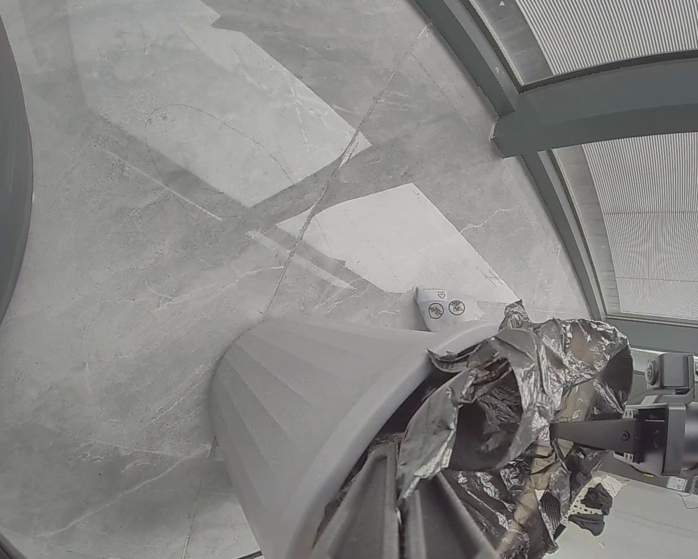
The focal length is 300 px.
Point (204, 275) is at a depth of 28.1 cm.
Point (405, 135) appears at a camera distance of 42.5 cm.
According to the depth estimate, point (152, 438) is 24.8 cm from the camera.
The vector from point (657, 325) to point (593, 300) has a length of 53.3 cm.
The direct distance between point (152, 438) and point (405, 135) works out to 49.9 cm.
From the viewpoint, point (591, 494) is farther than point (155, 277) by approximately 75.0 cm.
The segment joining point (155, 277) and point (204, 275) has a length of 4.6 cm.
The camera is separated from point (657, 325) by 107.6 cm.
